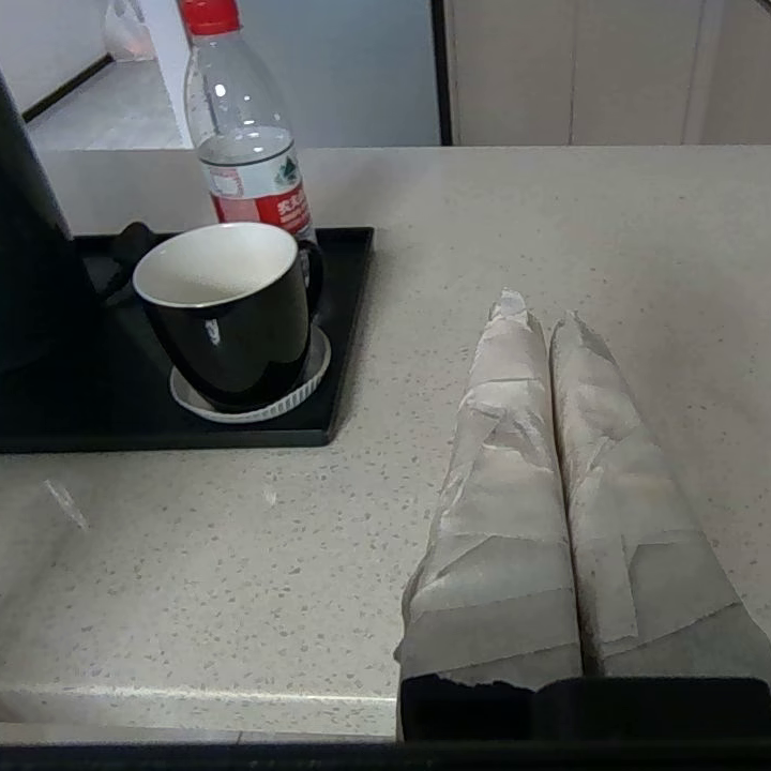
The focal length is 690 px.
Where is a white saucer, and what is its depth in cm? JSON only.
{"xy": [191, 399], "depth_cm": 42.9}
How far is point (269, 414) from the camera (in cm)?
42.0
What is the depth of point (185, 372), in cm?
40.4
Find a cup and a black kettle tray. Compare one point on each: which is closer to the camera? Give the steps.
Cup: at (229, 303), depth ≈ 37.1 cm
Black kettle tray: at (86, 403), depth ≈ 43.6 cm
Compare the depths: 37.1 < 43.6
Closer to the camera: cup
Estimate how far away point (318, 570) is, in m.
0.35
